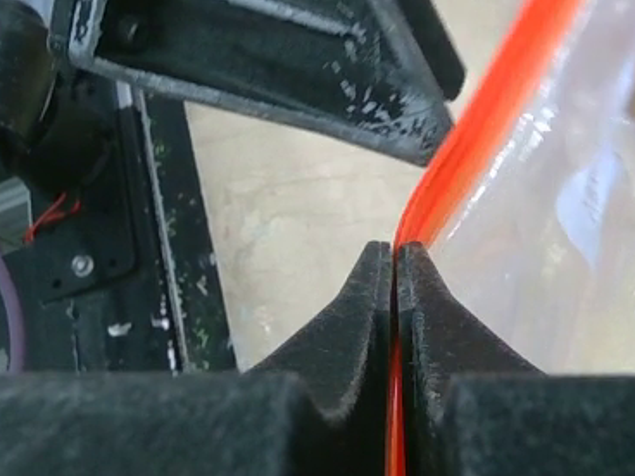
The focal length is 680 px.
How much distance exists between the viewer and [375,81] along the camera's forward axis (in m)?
0.15

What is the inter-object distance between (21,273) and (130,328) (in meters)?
0.09

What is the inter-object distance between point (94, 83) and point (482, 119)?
42.2cm

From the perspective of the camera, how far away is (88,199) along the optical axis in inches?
18.82

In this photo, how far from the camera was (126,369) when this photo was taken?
437 mm

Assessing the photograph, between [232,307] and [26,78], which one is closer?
[26,78]

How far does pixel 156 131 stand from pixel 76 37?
0.37m

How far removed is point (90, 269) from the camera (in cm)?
45.8

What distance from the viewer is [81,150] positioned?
1.510ft

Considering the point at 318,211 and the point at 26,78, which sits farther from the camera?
the point at 318,211

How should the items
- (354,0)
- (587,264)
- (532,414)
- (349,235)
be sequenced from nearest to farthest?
1. (532,414)
2. (354,0)
3. (587,264)
4. (349,235)

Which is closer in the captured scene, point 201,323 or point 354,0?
point 354,0

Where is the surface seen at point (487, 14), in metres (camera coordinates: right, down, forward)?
(0.116, -0.153, 0.443)

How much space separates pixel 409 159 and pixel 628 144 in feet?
0.94

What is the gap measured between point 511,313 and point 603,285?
0.181 feet

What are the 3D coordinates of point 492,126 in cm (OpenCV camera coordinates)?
(4.0, -2.6, 15.2)

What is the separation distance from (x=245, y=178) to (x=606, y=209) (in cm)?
23.2

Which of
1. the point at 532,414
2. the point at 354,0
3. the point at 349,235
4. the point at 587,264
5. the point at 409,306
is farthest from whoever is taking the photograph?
the point at 349,235

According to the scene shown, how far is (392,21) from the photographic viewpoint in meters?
0.14

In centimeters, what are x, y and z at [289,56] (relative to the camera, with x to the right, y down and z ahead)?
(-0.6, -4.0, 14.7)

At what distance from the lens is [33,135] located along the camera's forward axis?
0.41m

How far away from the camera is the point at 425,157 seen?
15.1 cm

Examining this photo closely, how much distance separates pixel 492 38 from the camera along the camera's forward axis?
1.433ft
